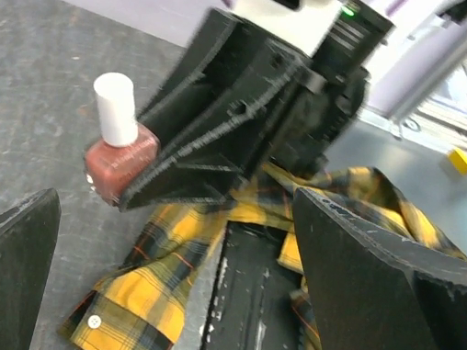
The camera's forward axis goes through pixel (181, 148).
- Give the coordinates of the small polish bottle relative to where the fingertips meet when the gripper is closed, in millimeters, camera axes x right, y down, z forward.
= (-26, -16, 38)
